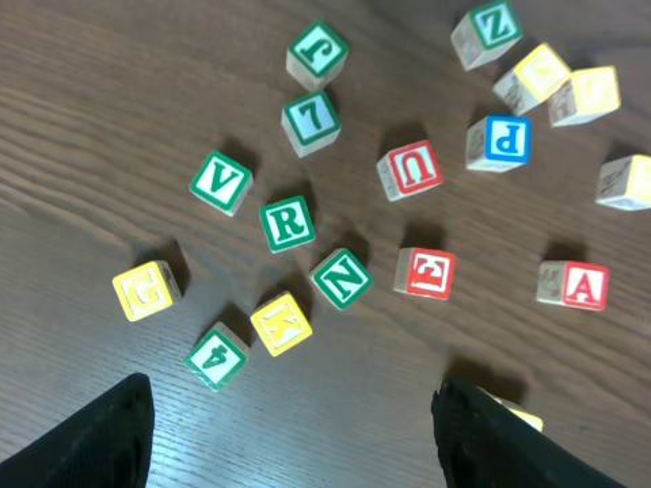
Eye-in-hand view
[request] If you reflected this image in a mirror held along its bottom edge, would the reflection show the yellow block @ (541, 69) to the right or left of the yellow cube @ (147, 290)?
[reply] right
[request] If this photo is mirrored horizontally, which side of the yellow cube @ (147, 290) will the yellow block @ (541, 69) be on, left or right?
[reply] left
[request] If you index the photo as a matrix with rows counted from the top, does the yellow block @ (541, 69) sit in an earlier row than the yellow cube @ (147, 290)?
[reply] yes
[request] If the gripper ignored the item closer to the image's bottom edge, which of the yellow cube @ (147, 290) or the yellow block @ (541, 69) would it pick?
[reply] the yellow block
